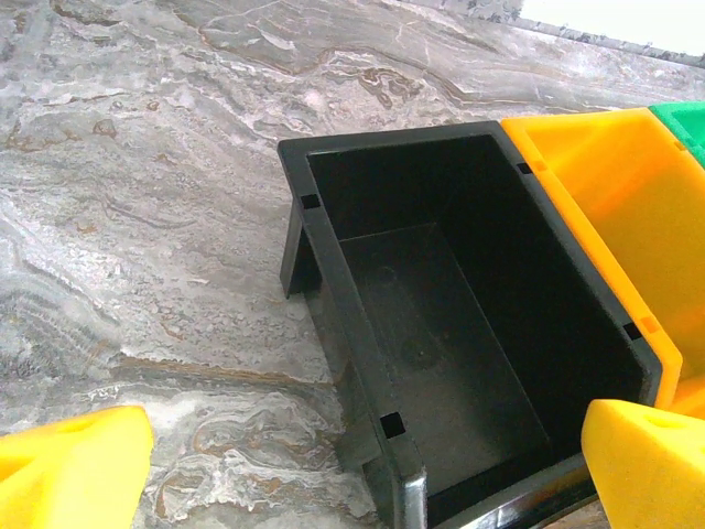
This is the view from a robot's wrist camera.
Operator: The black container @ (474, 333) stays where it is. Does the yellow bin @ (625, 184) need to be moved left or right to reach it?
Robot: Left
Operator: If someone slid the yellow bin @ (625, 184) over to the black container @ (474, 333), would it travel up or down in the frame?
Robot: Down
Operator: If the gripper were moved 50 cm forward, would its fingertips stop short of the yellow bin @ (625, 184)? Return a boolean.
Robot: False
